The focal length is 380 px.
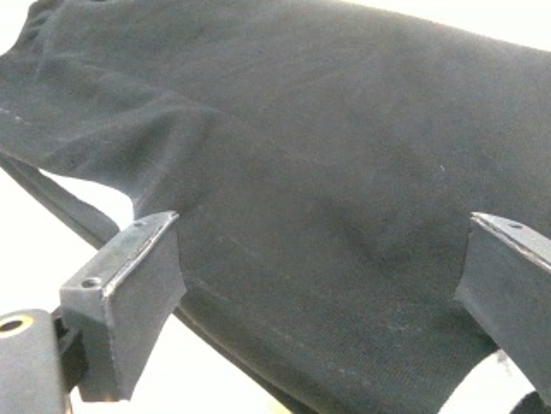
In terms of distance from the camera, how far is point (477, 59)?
0.623 ft

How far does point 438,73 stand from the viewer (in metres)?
0.19

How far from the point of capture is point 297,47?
212 mm

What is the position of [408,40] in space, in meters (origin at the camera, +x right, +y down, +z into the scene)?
(0.073, -0.091, 0.202)

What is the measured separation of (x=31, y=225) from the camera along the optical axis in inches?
6.11

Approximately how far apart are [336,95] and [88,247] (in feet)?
0.43

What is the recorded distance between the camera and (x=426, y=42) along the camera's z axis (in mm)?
200

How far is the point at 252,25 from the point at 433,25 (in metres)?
0.11

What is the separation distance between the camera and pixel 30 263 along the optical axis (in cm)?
14.6

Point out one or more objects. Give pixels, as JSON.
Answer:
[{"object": "black cloth", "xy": [334, 156]}]

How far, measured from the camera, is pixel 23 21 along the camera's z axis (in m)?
0.27

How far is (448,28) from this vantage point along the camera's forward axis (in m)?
0.21

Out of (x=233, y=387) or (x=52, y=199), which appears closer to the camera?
(x=233, y=387)

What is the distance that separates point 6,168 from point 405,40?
212 mm

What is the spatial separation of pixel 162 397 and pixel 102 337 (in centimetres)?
6.2

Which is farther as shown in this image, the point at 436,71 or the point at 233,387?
the point at 436,71

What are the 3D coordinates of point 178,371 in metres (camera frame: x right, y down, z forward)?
(-0.030, 0.051, 0.117)

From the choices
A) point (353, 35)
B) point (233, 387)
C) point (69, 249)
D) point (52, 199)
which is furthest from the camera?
point (353, 35)
